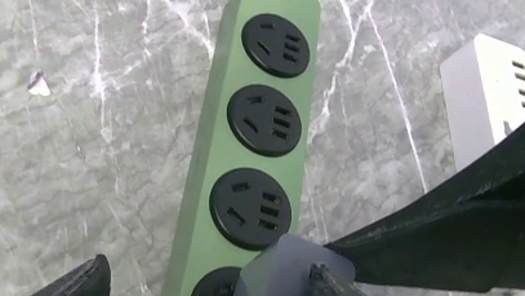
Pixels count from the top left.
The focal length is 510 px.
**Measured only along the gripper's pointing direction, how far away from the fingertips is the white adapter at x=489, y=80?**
about 177 mm

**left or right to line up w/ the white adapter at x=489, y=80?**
right

